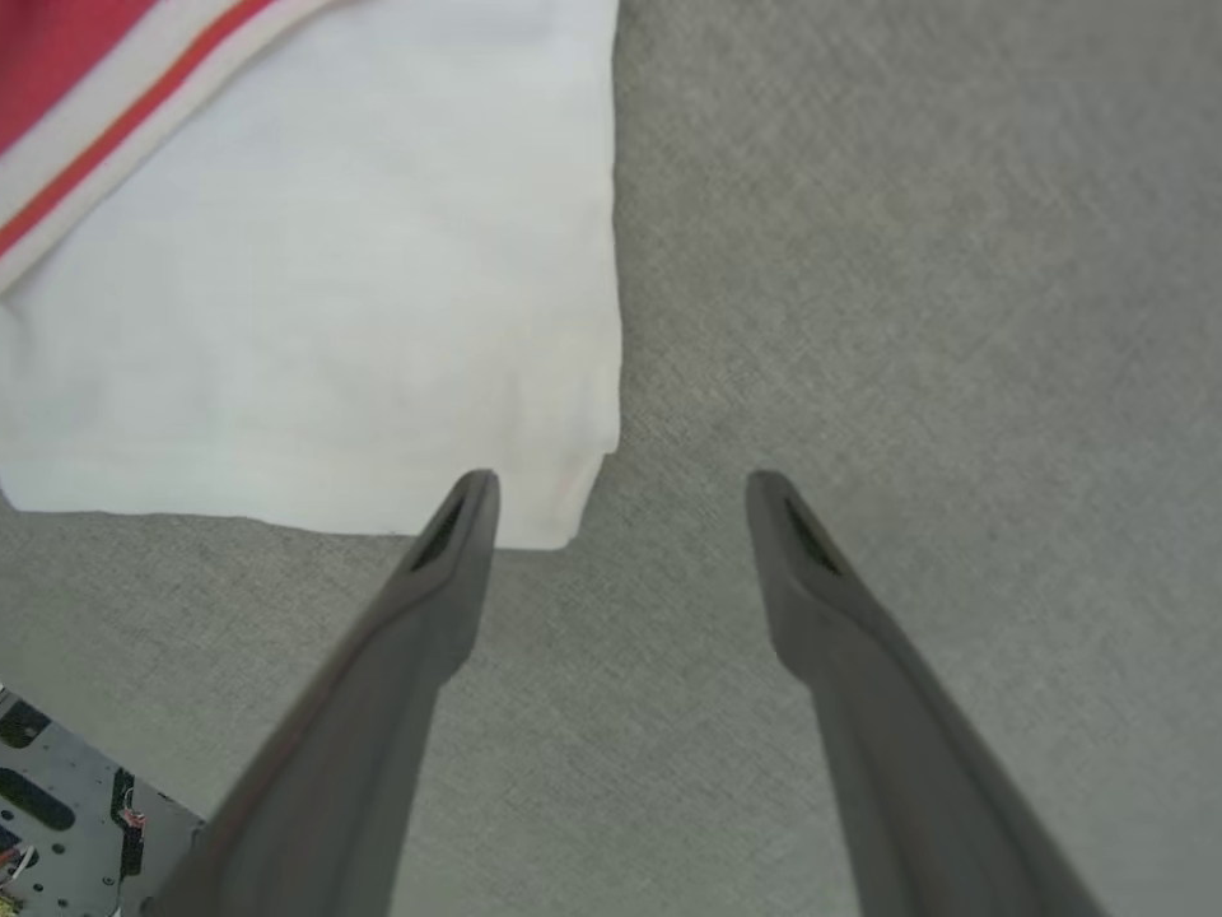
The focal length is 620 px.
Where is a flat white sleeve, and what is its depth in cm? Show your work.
Pixel: (308, 320)
Edges: (27, 275), (615, 275)
Span in pixels = 615 − 27 = 588 px
Real span ≈ 12.5 cm
Distance from the camera = focal length × real span / span in pixels = 620 × 12.5 / 588 = 13.2 cm
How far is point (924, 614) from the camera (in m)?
0.172
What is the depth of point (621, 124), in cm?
12.9
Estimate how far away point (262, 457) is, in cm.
14.1
